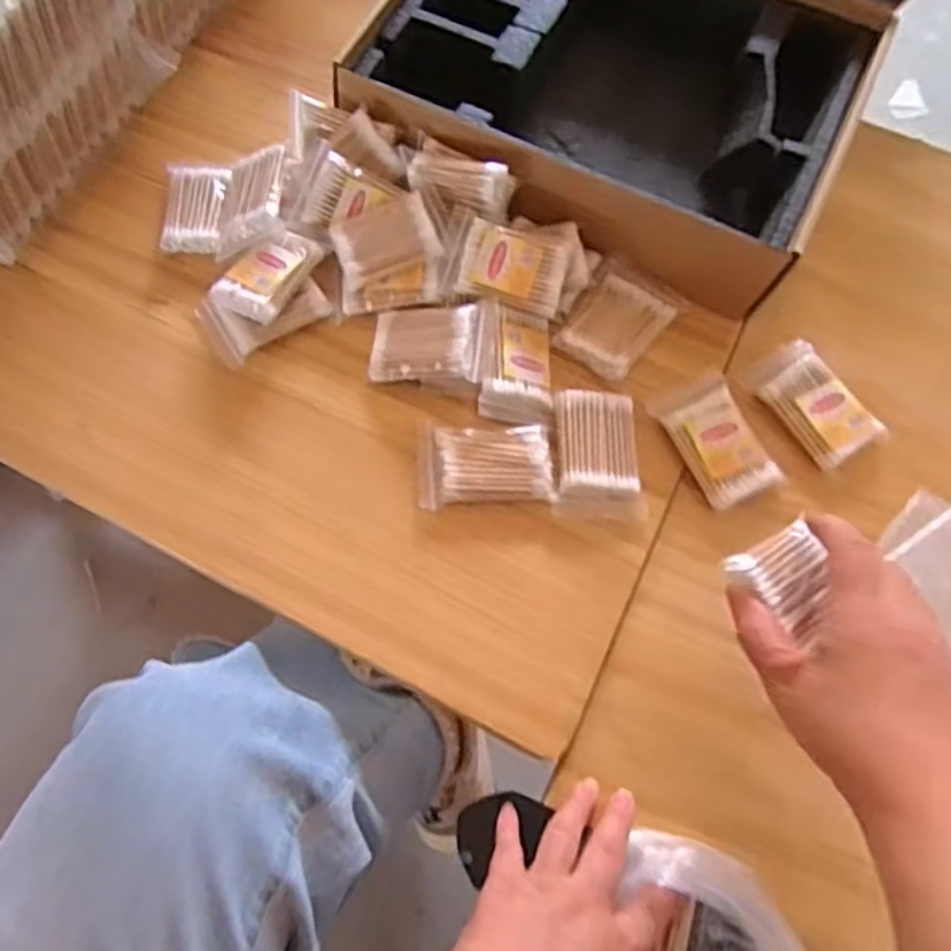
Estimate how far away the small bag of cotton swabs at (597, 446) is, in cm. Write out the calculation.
Edges: (595, 391), (599, 516)
Real size ≈ 8.6 cm
Size in pixels = sqrt((599 - 595)^2 + (516 - 391)^2) = 125 px
Focal length ≈ 770 px
Distance from the camera = focal length * real size / size in pixels = 770 * 8.6 / 125 = 53.0 cm
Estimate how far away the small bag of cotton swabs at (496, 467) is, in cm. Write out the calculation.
Edges: (421, 471), (552, 462)
Real size ≈ 9.0 cm
Size in pixels = sqrt((552 - 421)^2 + (471 - 462)^2) = 131 px
Distance from the camera = focal length * real size / size in pixels = 770 * 9.0 / 131 = 52.9 cm
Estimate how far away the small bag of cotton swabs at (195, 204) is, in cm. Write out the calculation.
Edges: (197, 166), (197, 254)
Real size ≈ 7.0 cm
Size in pixels = 254 - 166 = 88 px
Distance from the camera = focal length * real size / size in pixels = 770 * 7.0 / 88 = 61.2 cm
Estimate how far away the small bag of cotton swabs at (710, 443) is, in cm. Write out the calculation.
Edges: (682, 388), (749, 498)
Real size ≈ 9.0 cm
Size in pixels = sqrt((749 - 682)^2 + (498 - 388)^2) = 129 px
Distance from the camera = focal length * real size / size in pixels = 770 * 9.0 / 129 = 53.7 cm
